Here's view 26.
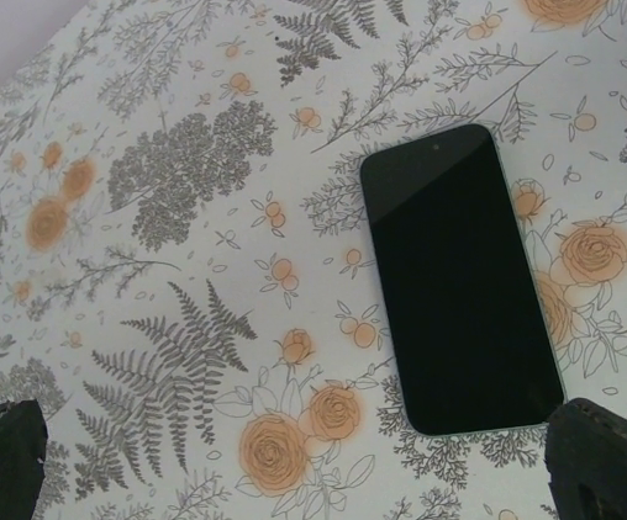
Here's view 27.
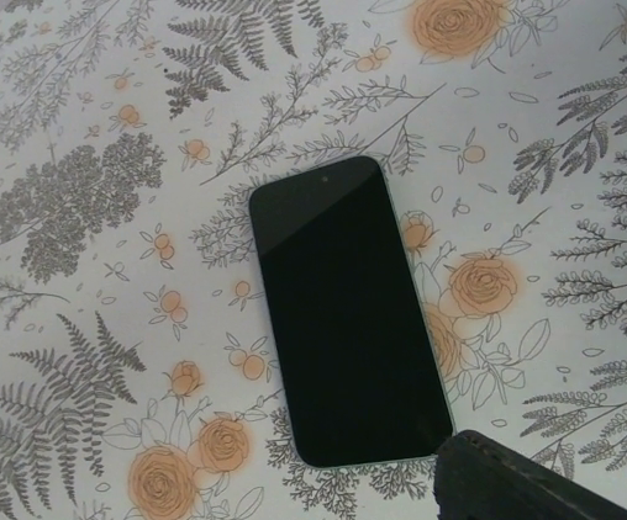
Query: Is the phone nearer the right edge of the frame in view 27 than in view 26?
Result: no
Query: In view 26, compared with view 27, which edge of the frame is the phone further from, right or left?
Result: left
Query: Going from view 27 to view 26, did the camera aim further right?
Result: no
